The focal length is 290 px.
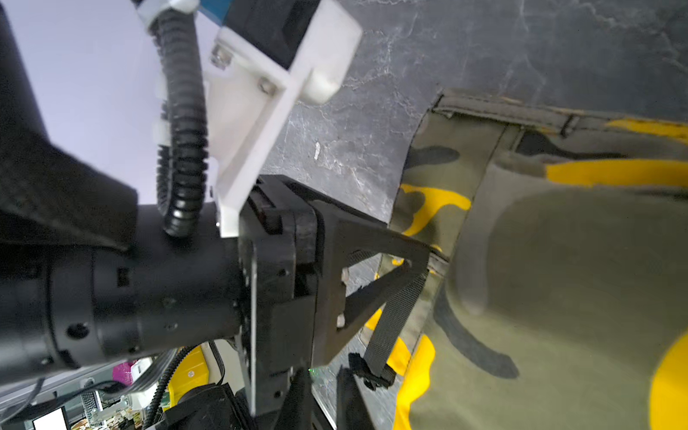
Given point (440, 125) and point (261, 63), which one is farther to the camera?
point (440, 125)

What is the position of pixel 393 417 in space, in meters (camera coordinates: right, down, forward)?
(0.042, 0.166, 0.254)

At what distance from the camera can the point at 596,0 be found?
13.1 centimetres

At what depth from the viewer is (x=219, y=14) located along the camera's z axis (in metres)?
0.091

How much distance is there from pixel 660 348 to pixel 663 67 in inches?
3.87

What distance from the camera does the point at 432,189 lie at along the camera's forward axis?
16.0 centimetres

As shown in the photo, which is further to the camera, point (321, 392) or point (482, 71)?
point (321, 392)

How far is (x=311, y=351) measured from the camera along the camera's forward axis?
11.7cm

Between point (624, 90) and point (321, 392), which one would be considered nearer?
point (624, 90)

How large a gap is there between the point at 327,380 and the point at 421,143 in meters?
0.273

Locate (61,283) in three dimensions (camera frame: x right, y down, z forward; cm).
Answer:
(-9.0, 2.0, 8.4)

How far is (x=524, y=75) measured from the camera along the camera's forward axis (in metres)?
0.152

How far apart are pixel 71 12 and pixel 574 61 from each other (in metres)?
0.430

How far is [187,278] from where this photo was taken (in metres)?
0.101

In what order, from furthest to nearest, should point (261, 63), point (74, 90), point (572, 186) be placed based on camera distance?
point (74, 90)
point (572, 186)
point (261, 63)

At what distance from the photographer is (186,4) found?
0.254 ft

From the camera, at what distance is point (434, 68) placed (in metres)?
0.181

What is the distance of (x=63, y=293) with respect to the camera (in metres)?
0.084

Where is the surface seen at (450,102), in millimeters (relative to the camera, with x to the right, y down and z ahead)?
(53, -53, 151)

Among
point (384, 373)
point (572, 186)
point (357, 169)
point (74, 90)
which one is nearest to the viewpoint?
point (572, 186)

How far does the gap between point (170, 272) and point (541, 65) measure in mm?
184

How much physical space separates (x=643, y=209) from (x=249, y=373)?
0.148 meters

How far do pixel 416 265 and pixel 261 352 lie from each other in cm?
9.5
